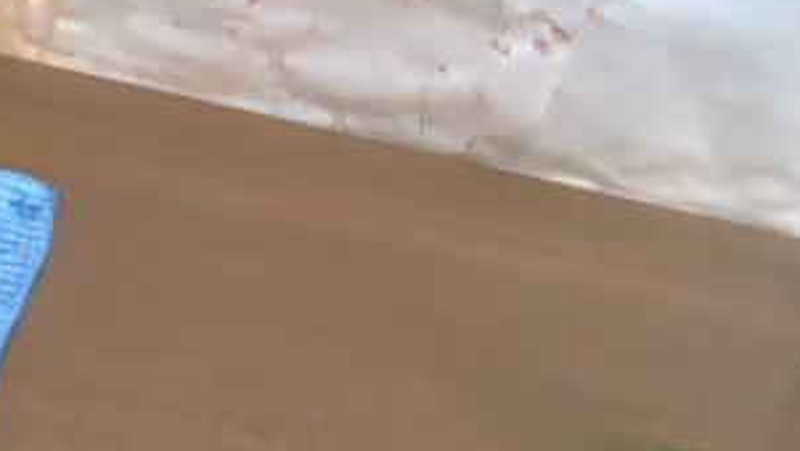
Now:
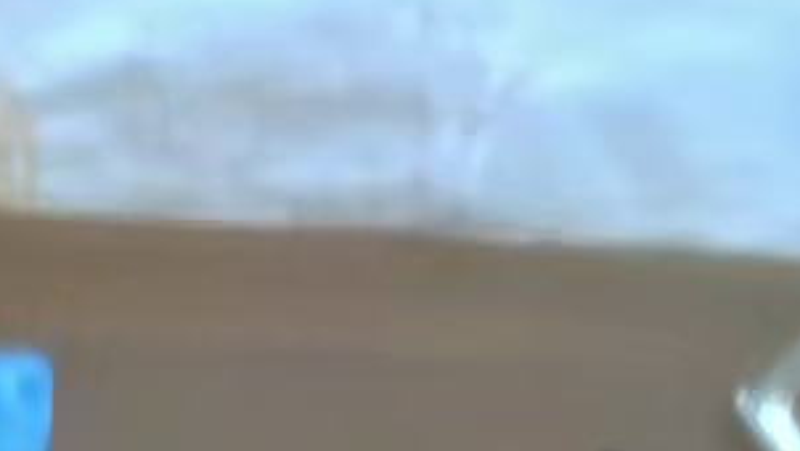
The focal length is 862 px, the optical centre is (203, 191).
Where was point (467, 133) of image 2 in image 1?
[543, 48]
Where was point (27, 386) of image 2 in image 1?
[22, 205]
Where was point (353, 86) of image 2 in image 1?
out of view
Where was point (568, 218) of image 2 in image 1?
[633, 169]
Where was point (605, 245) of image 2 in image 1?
[668, 207]
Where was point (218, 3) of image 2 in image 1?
out of view
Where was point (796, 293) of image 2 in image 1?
out of view
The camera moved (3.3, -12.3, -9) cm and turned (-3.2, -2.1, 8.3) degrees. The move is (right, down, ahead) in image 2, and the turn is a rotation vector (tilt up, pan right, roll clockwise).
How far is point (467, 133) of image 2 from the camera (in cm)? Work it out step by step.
Match in image 1: (543, 48)
Lens distortion: small
With the camera's turn undone = (543, 48) rotated by (3.2, 2.1, -8.3) degrees = (556, -56)
Disparity in y = -56 - 133 = -189 px
Pixels from centre = -56 - 191 = -247 px
Depth = (focal length * move down - pixels from centre * move ahead) / disparity = (862 * (-12.3) - (-247) * (-9)) / (-189) = (-10602.6 - 2223) / (-189) = -12825.6 / (-189) = 67.9 cm
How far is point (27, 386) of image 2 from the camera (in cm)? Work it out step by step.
Match in image 1: (22, 205)
Lens distortion: small
With the camera's turn undone = (22, 205) rotated by (3.2, 2.1, -8.3) degrees = (55, 181)
Disparity in y = 181 - 386 = -205 px
Pixels from centre = 181 - 191 = -10 px
Depth = (focal length * move down - pixels from centre * move ahead) / disparity = (862 * (-12.3) - (-10) * (-9)) / (-205) = (-10602.6 - 90) / (-205) = -10692.6 / (-205) = 52.2 cm
